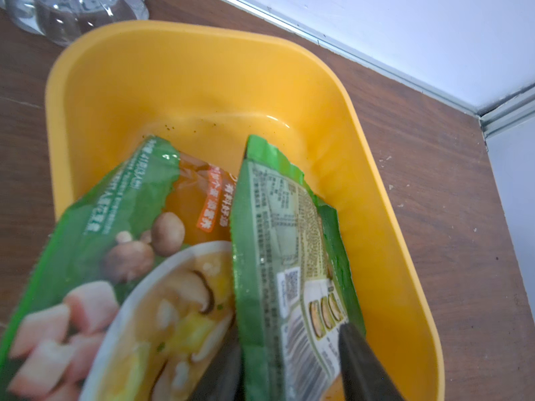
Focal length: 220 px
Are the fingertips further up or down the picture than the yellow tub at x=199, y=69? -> down
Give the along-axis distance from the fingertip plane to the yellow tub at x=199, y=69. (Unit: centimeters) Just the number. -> 11.7
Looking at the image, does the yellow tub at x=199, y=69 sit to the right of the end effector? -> no
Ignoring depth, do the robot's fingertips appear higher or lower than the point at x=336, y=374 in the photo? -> higher
